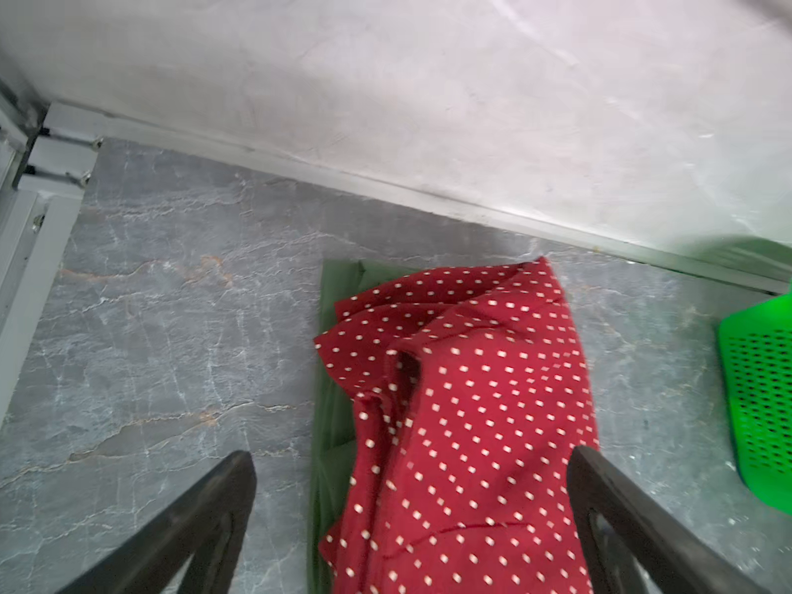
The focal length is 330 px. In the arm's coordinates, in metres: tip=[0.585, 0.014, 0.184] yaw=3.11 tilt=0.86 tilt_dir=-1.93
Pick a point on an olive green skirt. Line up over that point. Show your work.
Olive green skirt: at (334, 437)
Spot straight below the gripper: (359, 444)
Gap right in the image ≈ -0.001 m
Gap up in the image ≈ -0.002 m
Image right, in the arm's axes = (cos(yaw), sin(yaw)) = (cos(3.11), sin(3.11)) = (-1.000, 0.032)
Image up, in the arm's axes = (-sin(yaw), cos(yaw)) = (-0.032, -1.000)
Move = gap right × image right + gap up × image up = -0.001 × (-1.000, 0.032) + (-0.002) × (-0.032, -1.000) = (0.001, 0.002) m
New position = tip + move = (0.585, 0.014) + (0.001, 0.002) = (0.586, 0.016) m
Length of the move = √(0.001² + 0.002²) = 0.002 m
Already lined up (within 0.02 m)? 0.002 < 0.02, so yes
